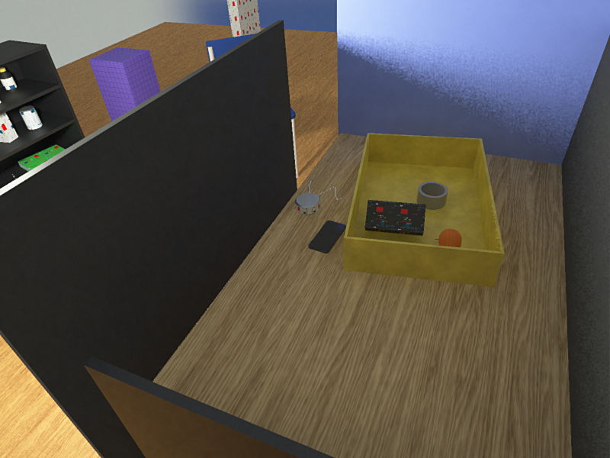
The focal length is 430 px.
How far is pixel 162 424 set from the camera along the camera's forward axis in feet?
2.70

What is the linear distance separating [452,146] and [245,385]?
3.590 feet

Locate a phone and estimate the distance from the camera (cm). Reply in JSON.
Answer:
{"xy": [327, 237], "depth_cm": 132.4}

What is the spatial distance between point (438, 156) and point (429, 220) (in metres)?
0.34

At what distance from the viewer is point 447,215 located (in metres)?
1.38

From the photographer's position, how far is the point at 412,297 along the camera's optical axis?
3.710 ft

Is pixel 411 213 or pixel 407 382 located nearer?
pixel 407 382

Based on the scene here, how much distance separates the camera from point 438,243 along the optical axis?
124.2 cm

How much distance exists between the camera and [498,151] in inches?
64.43

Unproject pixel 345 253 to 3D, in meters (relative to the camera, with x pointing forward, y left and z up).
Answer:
(1.181, -0.110, -0.068)

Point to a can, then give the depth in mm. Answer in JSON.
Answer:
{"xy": [307, 203], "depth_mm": 1419}

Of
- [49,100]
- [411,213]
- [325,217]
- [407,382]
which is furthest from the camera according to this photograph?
[49,100]

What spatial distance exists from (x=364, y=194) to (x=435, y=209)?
0.24 meters

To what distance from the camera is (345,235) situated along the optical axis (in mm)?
1153

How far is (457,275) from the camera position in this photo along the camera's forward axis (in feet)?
3.75

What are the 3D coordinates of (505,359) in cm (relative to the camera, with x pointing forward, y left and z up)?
(97.6, -45.5, -29.4)

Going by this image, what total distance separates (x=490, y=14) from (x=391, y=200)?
0.67 metres

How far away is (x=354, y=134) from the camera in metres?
1.84

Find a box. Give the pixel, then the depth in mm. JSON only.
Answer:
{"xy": [395, 217], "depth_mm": 1301}

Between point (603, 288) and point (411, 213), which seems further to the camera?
point (411, 213)
